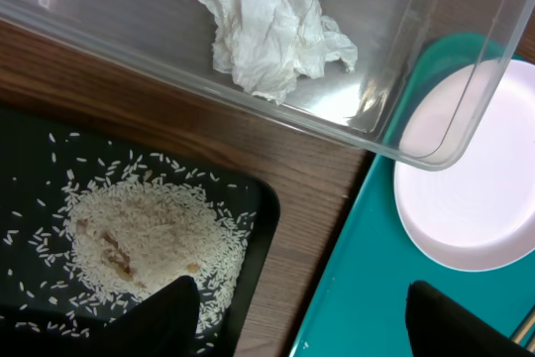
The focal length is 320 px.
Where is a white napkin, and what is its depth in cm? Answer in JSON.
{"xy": [277, 41], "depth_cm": 20.7}
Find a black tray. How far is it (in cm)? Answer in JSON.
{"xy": [20, 164], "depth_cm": 22.5}
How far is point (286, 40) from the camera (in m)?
0.21
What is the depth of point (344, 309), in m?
0.30
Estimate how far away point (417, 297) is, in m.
0.09
